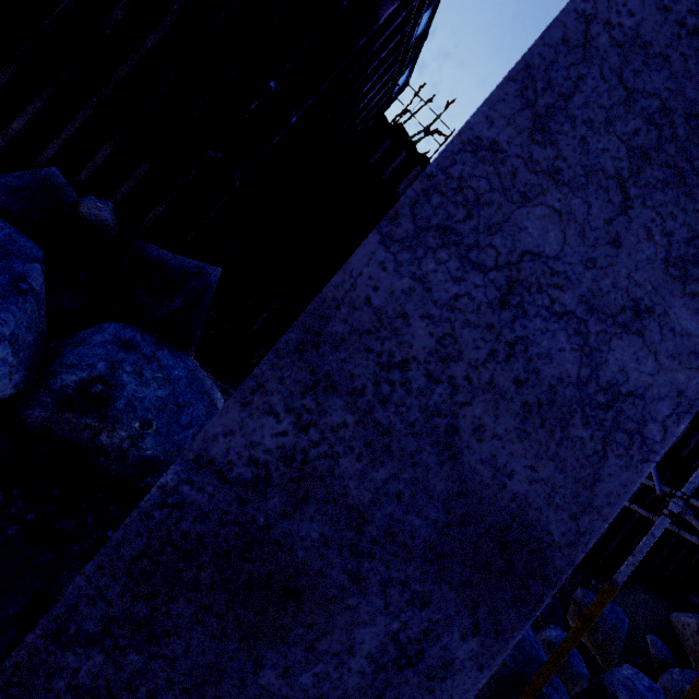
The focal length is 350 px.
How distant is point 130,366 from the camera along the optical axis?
2.73 metres

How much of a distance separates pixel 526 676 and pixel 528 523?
520 cm

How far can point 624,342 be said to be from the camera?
57 cm

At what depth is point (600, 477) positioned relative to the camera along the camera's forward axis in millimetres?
573

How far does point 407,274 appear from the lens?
52 cm

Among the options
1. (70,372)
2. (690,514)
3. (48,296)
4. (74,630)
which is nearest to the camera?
(74,630)

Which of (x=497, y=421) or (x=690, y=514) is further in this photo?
(x=690, y=514)

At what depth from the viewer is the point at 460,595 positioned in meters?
0.55

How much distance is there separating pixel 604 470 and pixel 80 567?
2139 millimetres

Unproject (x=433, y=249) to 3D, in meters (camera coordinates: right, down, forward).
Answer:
(0.13, -0.15, 0.53)

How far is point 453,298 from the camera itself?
0.53 meters

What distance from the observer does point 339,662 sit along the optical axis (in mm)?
537

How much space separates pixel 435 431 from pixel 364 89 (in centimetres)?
824

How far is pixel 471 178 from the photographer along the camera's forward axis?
0.53m

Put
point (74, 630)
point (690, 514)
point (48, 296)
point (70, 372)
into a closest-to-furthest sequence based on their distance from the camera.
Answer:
point (74, 630)
point (70, 372)
point (48, 296)
point (690, 514)

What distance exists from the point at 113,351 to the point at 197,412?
3.00 ft

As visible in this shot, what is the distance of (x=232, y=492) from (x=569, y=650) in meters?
4.48

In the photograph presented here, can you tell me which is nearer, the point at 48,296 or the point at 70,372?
the point at 70,372

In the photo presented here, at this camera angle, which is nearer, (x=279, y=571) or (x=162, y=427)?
(x=279, y=571)

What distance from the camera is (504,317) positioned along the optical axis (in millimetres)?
543

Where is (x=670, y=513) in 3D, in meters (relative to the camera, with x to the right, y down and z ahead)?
(3.12, 1.60, 3.40)

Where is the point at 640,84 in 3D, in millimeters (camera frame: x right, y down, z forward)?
(460, -418, 552)

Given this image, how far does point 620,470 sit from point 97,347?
3.01 metres
